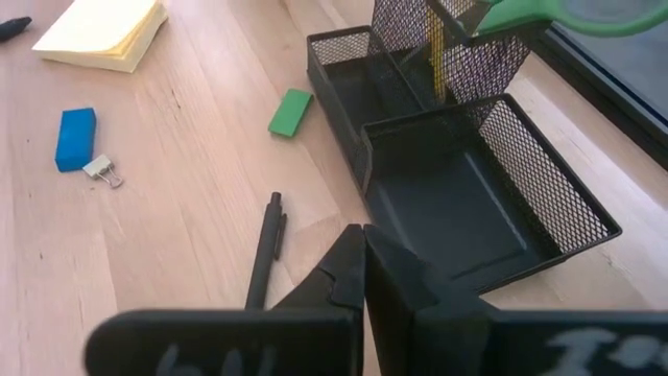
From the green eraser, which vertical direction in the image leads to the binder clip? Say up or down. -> down
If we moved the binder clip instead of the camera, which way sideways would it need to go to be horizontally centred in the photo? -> right
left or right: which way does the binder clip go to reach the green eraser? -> right
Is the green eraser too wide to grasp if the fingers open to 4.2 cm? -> Nope.
